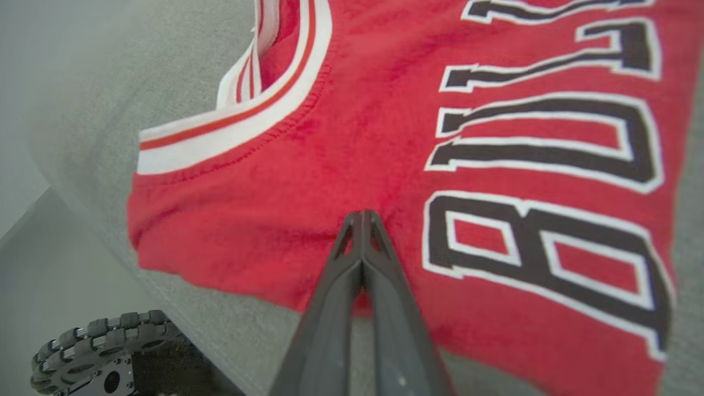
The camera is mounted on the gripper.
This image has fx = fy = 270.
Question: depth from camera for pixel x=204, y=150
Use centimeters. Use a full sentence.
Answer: Seen from the camera, pixel x=204, y=150 lies at a depth of 11.1 cm.

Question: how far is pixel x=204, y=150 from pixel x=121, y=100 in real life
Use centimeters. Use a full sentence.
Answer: Pixel x=121, y=100 and pixel x=204, y=150 sit about 19.1 cm from each other.

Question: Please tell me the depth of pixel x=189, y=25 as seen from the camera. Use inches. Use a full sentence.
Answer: Looking through the camera, pixel x=189, y=25 is about 9.6 in away.

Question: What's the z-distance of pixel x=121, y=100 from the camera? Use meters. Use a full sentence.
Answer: The camera sees pixel x=121, y=100 at a depth of 0.227 m.

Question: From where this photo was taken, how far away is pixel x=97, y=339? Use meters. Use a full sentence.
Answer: Relative to the camera, pixel x=97, y=339 sits at a depth of 0.352 m.

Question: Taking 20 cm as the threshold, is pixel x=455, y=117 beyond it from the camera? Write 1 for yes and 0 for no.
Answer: 0

